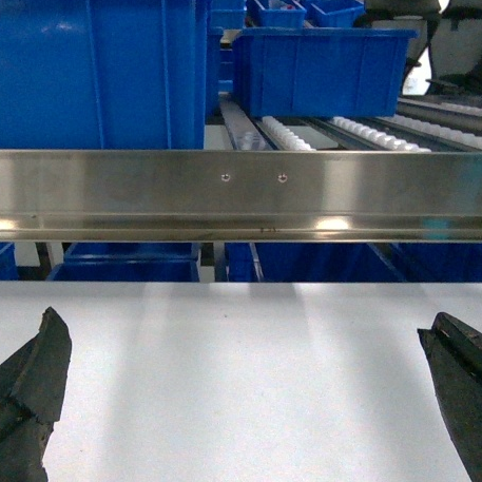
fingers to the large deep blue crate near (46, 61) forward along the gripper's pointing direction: 34.7 cm
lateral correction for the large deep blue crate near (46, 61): 15.9 cm left
